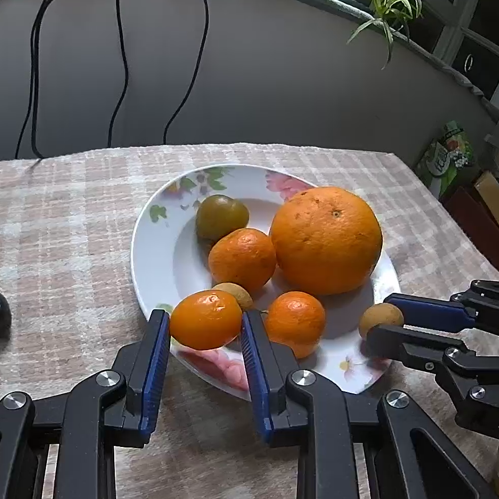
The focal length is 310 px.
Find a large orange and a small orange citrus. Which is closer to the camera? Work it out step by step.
Large orange: pixel (326, 234), depth ≈ 16.9 cm
Small orange citrus: pixel (204, 322), depth ≈ 11.4 cm
Comparison: 11.4 < 16.9
Closer: small orange citrus
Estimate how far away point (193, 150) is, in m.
0.303
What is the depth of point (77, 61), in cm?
31.2
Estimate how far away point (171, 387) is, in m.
0.150
